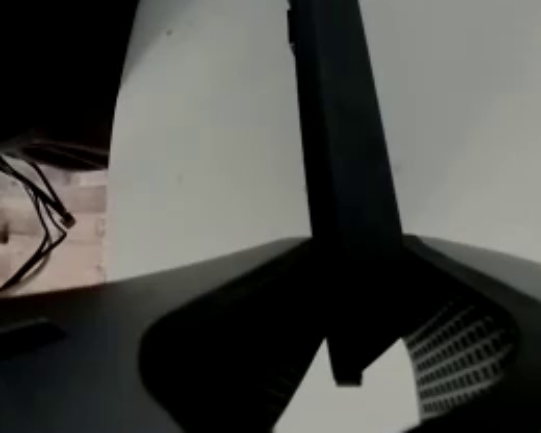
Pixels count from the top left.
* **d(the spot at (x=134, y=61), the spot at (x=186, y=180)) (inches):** 4.7
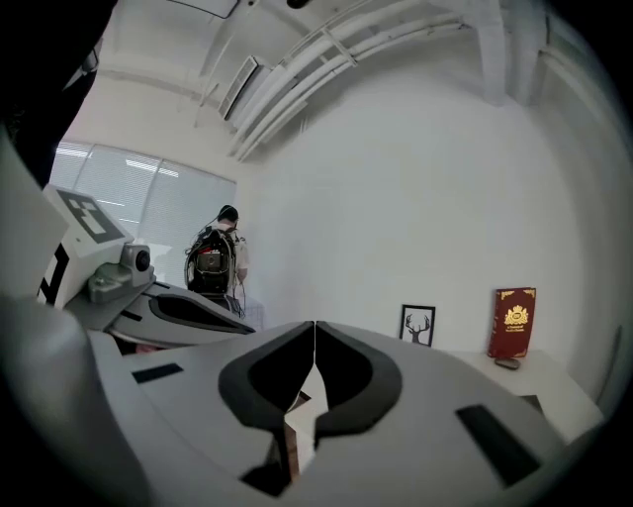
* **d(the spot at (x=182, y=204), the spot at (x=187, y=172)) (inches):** 17.6
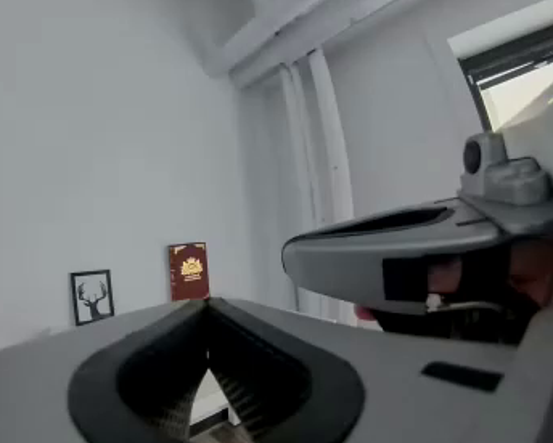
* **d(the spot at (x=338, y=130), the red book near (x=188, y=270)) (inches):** 36.8
